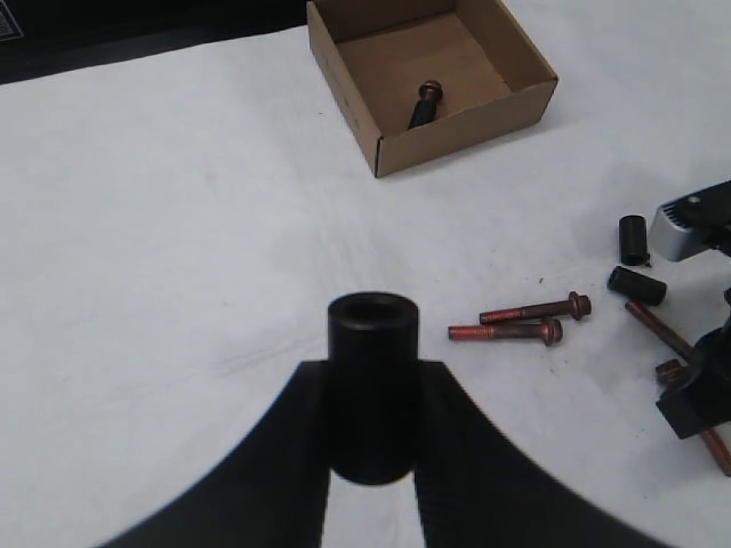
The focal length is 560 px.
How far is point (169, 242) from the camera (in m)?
0.40
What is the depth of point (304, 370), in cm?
10.9
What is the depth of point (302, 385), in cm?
10.2
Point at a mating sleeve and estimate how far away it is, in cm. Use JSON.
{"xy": [372, 397], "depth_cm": 10.5}
